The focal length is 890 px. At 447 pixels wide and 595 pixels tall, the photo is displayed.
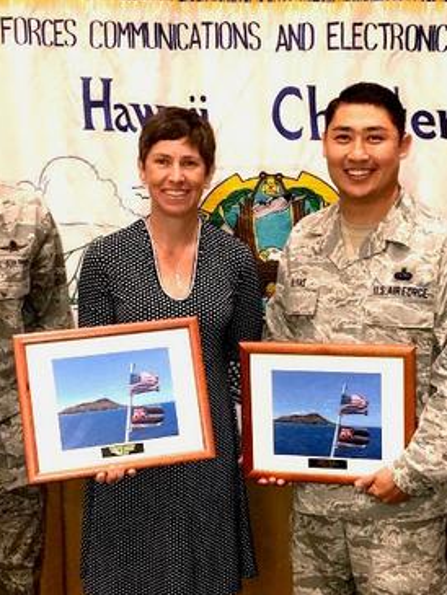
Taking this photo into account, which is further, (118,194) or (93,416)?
(118,194)

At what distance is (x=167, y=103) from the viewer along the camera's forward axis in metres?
2.40

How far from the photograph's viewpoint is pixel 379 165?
6.15 feet

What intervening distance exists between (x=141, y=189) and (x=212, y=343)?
590mm

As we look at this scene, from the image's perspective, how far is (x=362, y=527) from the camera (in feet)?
6.36

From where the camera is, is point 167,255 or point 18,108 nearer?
point 167,255

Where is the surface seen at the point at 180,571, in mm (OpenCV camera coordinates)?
(-101, 644, 2057)

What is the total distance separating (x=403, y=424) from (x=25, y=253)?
0.93 meters

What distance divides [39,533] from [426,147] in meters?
1.38

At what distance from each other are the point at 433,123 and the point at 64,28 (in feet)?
3.24

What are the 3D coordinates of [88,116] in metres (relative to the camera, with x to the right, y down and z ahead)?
(-0.35, -0.47, 2.42)

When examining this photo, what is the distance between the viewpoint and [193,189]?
1.99 meters

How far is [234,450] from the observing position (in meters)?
2.10

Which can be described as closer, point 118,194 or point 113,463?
point 113,463

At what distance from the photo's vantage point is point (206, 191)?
242cm

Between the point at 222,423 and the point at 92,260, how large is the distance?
0.48 meters

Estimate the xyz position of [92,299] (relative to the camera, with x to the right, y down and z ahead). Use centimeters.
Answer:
(-30, 1, 205)

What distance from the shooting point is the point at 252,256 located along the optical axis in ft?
7.46

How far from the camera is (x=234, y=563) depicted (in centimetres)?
210

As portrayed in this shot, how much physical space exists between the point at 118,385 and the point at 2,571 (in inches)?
22.8

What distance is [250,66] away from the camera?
2.36m
